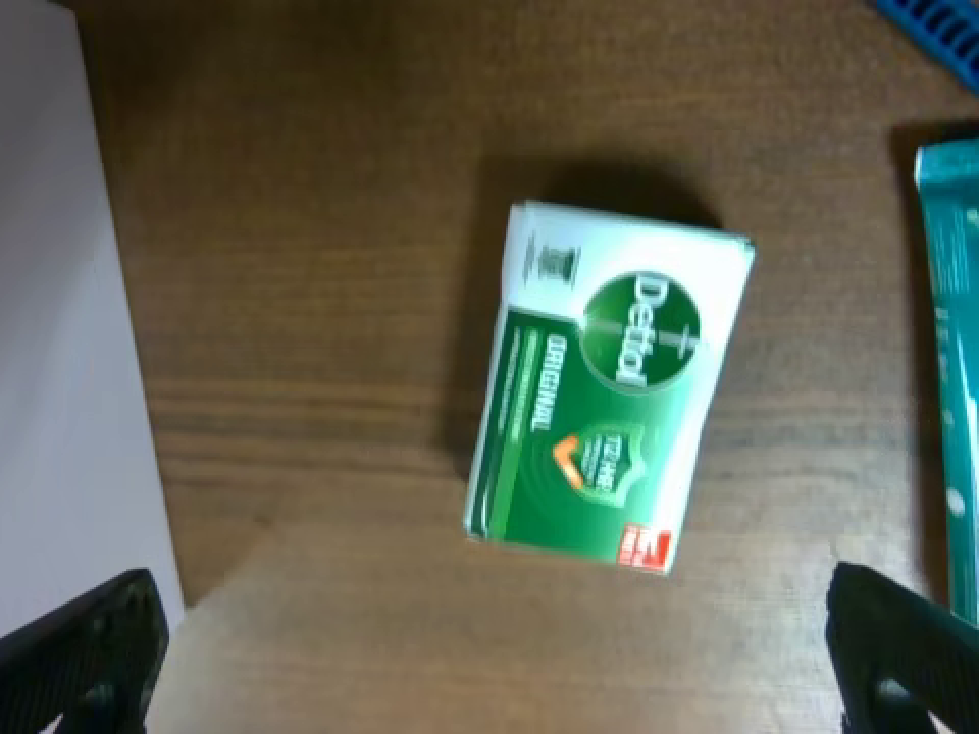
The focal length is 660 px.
Query: Please estimate how far the green packet at (x=623, y=284) lies ahead of the gripper tips along its pointing axis.
(A) 3.0 inches (B) 1.6 inches (C) 0.9 inches
Result: (A) 3.0 inches
Query: Identify whether the green packet at (x=623, y=284) is left or right of the gripper in the image.
(A) left (B) right
Result: (B) right
Query: For the hand to aim right at the green packet at (x=623, y=284), up or down according to its camera?
(A) up (B) down
Result: (A) up
